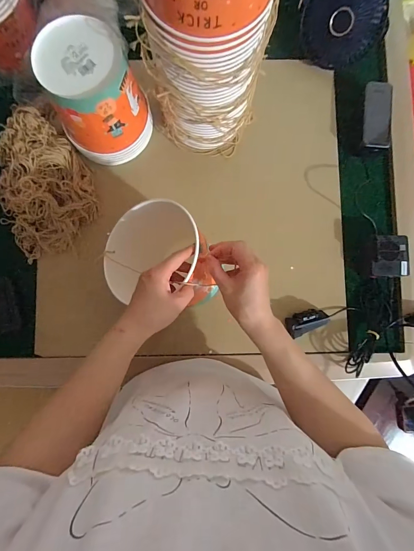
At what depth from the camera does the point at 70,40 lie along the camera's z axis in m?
0.447

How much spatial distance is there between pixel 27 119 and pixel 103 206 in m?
0.205

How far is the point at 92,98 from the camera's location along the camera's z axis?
0.448m

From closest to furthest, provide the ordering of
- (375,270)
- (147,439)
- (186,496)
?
(186,496), (147,439), (375,270)

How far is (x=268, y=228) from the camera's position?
62.2 cm

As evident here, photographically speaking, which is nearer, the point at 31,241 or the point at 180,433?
the point at 180,433

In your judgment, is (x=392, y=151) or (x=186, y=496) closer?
(x=186, y=496)

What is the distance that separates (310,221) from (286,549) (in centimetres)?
52.3

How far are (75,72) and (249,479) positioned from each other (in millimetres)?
555

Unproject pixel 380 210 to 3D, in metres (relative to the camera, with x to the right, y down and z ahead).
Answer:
(0.347, -0.131, 0.605)

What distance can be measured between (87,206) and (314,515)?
0.562 m

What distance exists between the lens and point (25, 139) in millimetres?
567

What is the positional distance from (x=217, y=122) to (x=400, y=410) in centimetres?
93.1

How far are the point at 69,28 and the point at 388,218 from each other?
640mm

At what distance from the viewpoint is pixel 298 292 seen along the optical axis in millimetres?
603

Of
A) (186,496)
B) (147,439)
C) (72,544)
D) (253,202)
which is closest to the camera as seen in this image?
(72,544)

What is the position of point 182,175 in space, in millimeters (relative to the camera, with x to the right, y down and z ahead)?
(-52, -214, 650)

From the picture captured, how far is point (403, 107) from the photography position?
0.616 m

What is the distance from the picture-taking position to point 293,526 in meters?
0.208

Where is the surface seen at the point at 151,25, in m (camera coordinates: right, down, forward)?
(-0.069, -0.309, 0.373)

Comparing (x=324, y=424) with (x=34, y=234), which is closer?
(x=324, y=424)

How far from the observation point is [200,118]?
50.6 centimetres

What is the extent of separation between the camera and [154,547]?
187mm
